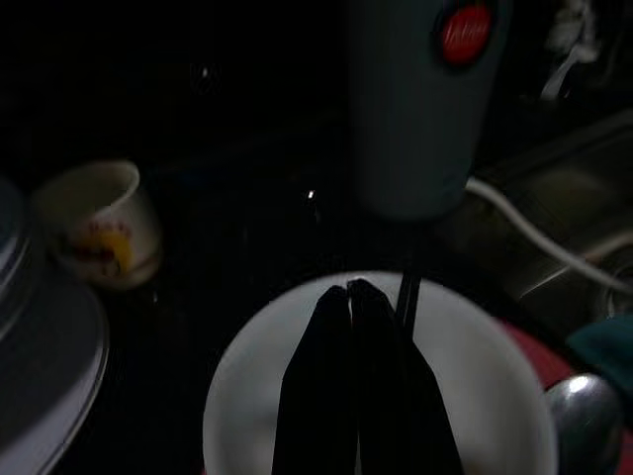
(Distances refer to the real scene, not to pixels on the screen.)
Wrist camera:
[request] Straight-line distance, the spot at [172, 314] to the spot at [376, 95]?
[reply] Approximately 0.224 meters
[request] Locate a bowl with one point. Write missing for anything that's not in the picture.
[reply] [481, 386]
